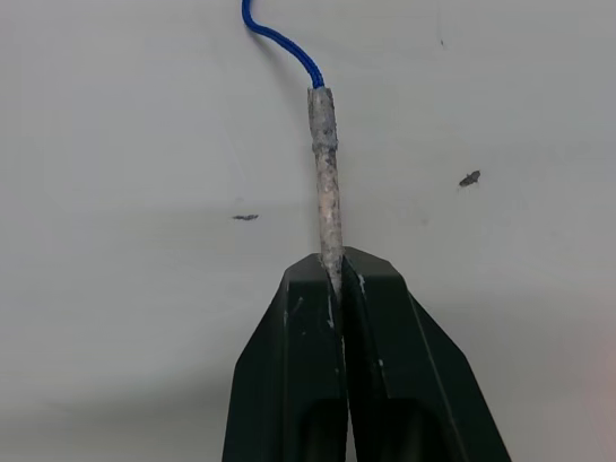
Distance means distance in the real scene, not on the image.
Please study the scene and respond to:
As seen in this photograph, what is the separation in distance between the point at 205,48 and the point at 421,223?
80 millimetres

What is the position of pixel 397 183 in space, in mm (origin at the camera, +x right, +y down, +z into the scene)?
(24, -13, 121)

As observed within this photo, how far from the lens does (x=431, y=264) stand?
115mm

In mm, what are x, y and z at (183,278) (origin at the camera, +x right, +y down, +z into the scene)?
(-30, 12, 107)

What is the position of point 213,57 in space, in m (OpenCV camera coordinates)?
(-0.028, -0.051, 0.128)

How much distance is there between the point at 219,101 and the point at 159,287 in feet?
0.178

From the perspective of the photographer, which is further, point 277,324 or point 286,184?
point 286,184

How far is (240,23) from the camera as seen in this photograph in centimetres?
13.3

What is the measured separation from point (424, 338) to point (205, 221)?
0.065m

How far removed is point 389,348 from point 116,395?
0.213 ft

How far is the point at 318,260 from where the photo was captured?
3.75 inches

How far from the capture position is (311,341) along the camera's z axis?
6.4cm

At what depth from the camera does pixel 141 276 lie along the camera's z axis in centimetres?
10.7

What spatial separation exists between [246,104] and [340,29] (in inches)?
1.56

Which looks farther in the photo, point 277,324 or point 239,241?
point 239,241

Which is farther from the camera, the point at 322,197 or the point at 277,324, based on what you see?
the point at 322,197

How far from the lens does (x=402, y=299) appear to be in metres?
0.073

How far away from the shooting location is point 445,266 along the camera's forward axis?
0.116 m

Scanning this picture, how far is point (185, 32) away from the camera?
0.130 m

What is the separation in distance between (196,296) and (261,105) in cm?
5.6

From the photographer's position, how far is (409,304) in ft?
0.238
